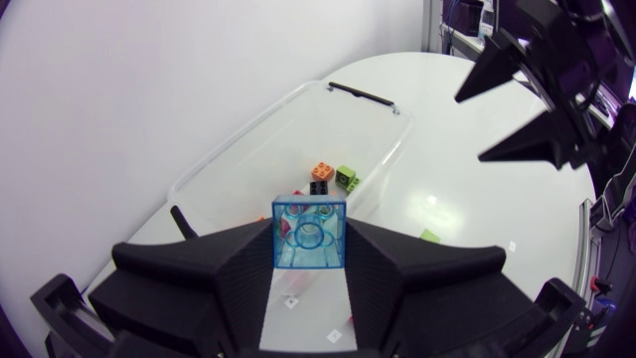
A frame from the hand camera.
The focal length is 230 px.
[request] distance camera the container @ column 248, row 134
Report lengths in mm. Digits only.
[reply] 301
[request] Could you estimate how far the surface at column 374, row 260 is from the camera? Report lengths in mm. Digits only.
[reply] 65
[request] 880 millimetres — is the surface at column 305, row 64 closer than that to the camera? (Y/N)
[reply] Y
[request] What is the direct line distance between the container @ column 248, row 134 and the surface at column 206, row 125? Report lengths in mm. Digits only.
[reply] 253
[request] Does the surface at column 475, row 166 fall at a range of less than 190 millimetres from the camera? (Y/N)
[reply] N
